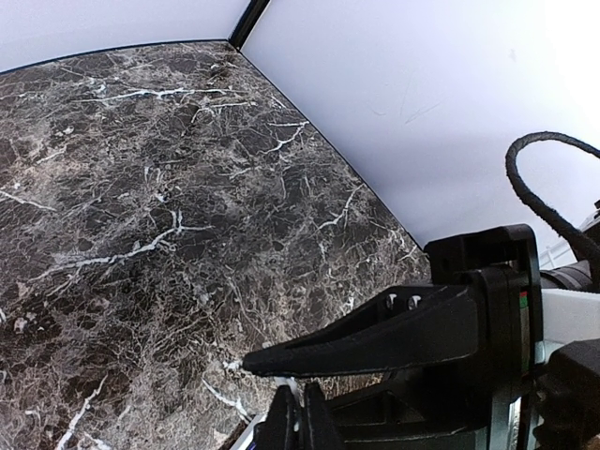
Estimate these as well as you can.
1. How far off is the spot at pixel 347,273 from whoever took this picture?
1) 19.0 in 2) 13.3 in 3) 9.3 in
1)
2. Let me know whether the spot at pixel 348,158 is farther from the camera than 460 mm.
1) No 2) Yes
2)
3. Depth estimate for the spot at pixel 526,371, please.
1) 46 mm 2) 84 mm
2)
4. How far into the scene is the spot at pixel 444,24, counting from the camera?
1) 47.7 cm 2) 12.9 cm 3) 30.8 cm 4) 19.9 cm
1)
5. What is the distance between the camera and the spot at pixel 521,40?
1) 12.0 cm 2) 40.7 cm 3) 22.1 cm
2)
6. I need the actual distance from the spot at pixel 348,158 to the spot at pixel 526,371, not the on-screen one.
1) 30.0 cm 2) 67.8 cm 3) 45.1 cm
2)
